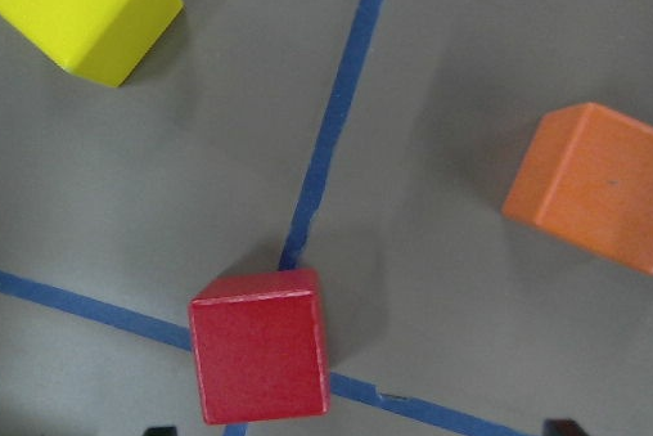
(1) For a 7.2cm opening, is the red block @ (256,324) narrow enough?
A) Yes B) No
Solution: A) Yes
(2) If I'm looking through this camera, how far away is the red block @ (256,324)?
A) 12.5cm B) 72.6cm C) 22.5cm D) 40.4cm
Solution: C) 22.5cm
